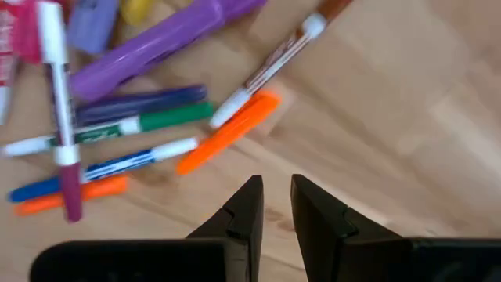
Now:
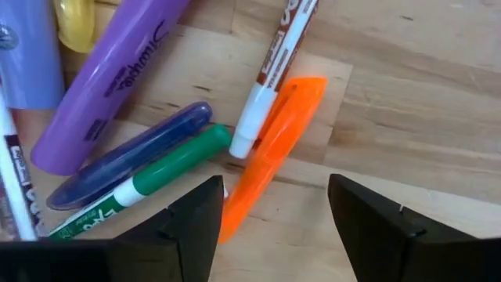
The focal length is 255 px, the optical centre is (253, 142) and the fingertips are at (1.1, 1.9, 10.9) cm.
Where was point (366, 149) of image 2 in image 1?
[288, 144]
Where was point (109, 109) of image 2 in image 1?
[143, 71]
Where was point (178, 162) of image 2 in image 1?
[173, 117]
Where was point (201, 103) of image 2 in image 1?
[202, 84]
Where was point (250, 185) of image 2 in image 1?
[213, 146]
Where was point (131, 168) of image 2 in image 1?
[139, 111]
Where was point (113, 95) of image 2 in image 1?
[148, 65]
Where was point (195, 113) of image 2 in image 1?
[195, 91]
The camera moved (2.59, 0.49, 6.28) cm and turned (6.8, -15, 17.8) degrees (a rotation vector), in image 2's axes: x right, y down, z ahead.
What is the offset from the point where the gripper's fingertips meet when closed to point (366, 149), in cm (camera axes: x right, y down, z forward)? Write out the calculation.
In image 1: (288, 144)
Lens distortion: small
Corrected for the turn = (288, 144) rotated by (-6.8, 15, -17.8) degrees = (363, 153)
Parallax in y = 153 - 149 = 4 px, too small to triangulate
Depth by eye: about 11.2 cm
Right of the camera = (x - centre x) * depth / focal length = (366 - 253) * 11.2 / 255 = 5.0 cm
Down from the camera = (y - centre y) * depth / focal length = (149 - 142) * 11.2 / 255 = 0.3 cm
Offset = (right, down, depth) - fingertips = (5.0, 0.3, 11.2) - (1.1, 1.9, 10.9) = (3.9, -1.6, 0.3) cm
Would closing now pinch that exact spot? maybe
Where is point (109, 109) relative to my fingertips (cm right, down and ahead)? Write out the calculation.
In image 1: (143, 71)
Lens distortion: small
Corrected for the turn = (143, 71) rotated by (-6.8, 15, -17.8) degrees = (206, 130)
Parallax in x = 206 - 109 = 97 px
Pixels from centre = 206 - 253 = -47 px
Depth = (focal length * move right - pixels from centre * move ahead) / parallax = (255 * 2.59 - (-47) * 6.28) / 97 = (660.45 - (-295.16)) / 97 = 955.61 / 97 = 9.9 cm
Right of the camera = (x - centre x) * depth / focal length = (109 - 253) * 9.9 / 255 = -5.6 cm
Down from the camera = (y - centre y) * depth / focal length = (109 - 142) * 9.9 / 255 = -1.3 cm
Offset = (right, down, depth) - fingertips = (-5.6, -1.3, 9.9) - (1.1, 1.9, 10.9) = (-6.7, -3.2, -1.0) cm
Would closing now pinch that exact spot? no
